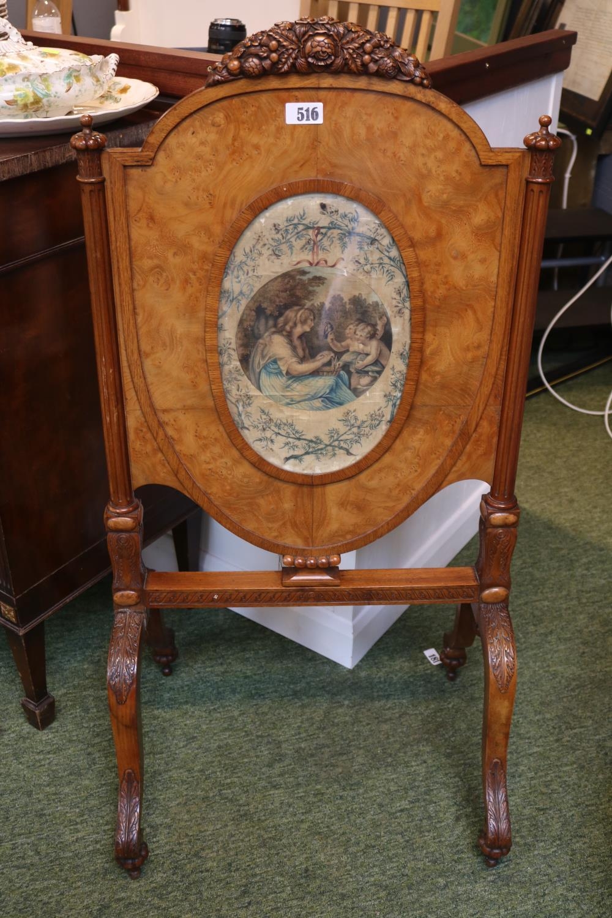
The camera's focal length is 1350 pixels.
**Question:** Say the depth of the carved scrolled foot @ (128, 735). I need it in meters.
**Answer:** Depth: 1.82 meters.

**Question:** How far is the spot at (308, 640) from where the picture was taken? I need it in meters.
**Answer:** The spot at (308, 640) sits about 2.26 meters away.

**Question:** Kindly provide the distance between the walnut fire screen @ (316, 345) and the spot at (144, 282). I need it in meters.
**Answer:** The distance is about 0.22 meters.

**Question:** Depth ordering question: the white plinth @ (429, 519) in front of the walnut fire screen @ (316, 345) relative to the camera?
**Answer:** No

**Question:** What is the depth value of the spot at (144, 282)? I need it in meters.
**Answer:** Somewhere near 1.63 meters.

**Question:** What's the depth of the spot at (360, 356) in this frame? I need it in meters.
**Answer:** Depth: 1.68 meters.

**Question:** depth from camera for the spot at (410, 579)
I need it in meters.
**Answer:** Around 1.79 meters.

